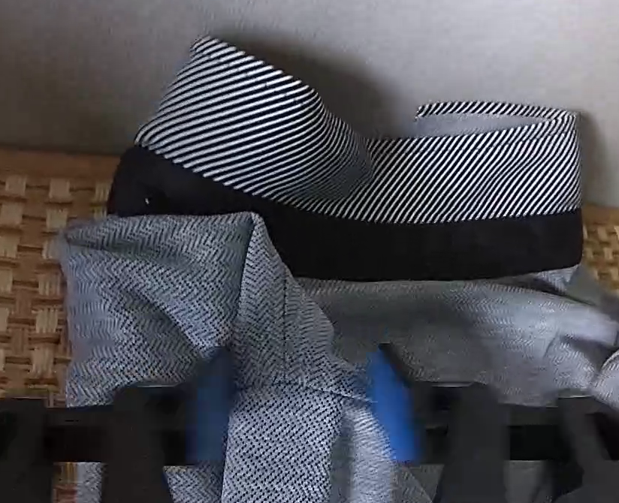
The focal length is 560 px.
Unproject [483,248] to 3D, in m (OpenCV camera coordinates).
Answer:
(0.079, -0.001, 0.245)

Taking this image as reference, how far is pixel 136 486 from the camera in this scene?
6.8 centimetres

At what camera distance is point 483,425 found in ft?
0.283

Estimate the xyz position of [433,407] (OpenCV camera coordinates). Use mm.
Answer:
(23, 29, 99)

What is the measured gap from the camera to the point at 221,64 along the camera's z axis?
0.193m

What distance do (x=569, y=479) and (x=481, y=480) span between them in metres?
0.015

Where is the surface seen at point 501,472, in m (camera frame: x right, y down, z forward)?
(0.027, 0.032, 0.072)

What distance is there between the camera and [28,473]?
66 millimetres

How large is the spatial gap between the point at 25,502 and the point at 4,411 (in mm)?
30

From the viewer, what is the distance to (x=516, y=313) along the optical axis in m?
0.231

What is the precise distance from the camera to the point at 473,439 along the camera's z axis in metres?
0.081

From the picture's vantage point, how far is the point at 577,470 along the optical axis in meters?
0.070

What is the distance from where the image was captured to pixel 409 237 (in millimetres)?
239

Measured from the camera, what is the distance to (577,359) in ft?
0.751
